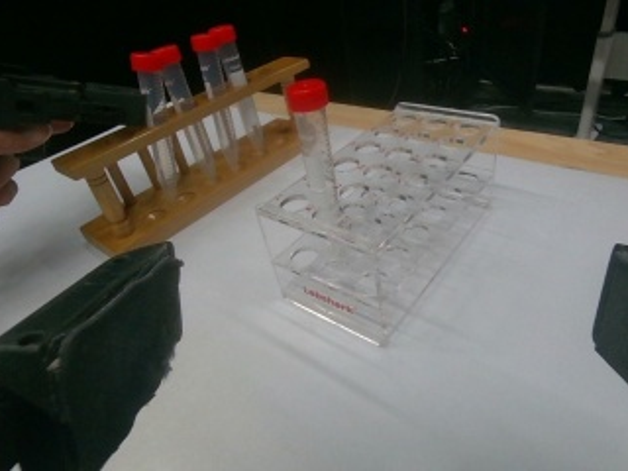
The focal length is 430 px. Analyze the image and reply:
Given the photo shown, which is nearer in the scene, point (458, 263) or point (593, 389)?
point (593, 389)

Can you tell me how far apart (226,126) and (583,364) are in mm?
323

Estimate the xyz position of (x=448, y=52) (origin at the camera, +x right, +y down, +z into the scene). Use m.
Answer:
(0.572, -0.781, 1.771)

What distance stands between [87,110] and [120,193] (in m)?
0.09

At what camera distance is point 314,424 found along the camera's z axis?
0.21 m

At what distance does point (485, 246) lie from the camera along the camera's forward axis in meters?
0.29

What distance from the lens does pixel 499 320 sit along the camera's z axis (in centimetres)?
23.6

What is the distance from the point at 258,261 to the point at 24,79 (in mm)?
193

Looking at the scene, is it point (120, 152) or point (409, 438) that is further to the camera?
point (120, 152)

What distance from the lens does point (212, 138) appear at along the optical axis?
51.7 centimetres

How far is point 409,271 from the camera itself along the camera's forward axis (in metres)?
0.27

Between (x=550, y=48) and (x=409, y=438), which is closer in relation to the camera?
(x=409, y=438)

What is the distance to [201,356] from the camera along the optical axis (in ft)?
0.84

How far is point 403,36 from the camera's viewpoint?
142.0 cm

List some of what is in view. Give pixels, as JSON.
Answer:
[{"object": "clear rack", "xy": [389, 244]}]

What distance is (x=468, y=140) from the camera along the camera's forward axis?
0.868 feet

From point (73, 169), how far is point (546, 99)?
6.879 ft

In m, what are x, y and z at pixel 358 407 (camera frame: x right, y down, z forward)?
(0.022, 0.086, 0.212)
